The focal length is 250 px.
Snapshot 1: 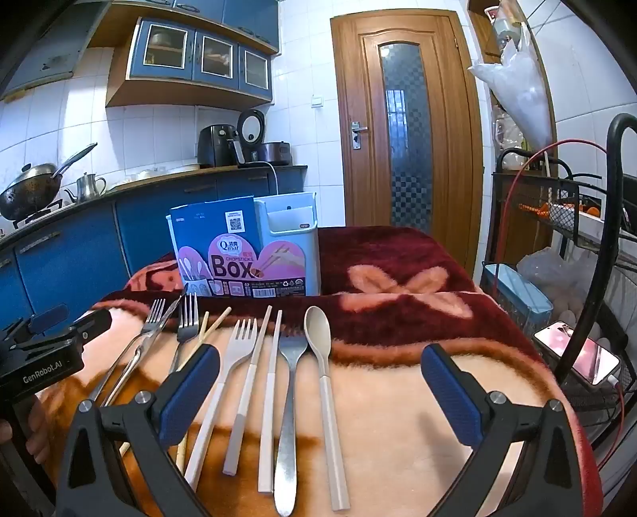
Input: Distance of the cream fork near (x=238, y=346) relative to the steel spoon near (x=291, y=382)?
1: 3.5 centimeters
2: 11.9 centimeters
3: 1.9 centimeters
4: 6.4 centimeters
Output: 4
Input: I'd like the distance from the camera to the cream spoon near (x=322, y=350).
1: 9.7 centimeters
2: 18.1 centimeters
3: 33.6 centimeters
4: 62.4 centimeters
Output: 2
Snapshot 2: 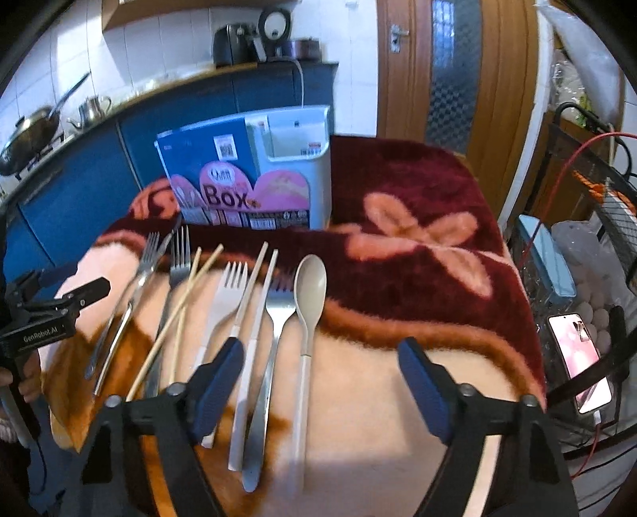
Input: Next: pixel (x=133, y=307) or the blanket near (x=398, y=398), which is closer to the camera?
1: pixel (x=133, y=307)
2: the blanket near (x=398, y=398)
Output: 2
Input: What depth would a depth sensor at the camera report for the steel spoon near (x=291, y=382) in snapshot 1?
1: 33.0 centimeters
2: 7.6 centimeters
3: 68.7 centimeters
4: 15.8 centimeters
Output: 4
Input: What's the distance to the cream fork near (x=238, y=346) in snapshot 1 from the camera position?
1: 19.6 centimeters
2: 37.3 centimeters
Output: 1
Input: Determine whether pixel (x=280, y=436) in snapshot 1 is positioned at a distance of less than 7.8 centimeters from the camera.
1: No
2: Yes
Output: 1
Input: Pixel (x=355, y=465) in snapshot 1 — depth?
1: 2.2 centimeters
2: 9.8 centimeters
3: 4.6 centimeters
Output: 2
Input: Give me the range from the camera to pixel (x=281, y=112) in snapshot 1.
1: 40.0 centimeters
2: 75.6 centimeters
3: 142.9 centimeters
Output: 3
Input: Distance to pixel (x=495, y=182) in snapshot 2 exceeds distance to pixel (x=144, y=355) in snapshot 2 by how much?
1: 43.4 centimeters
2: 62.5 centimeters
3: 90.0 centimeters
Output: 3
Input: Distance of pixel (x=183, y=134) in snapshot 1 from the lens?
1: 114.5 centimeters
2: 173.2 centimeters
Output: 1
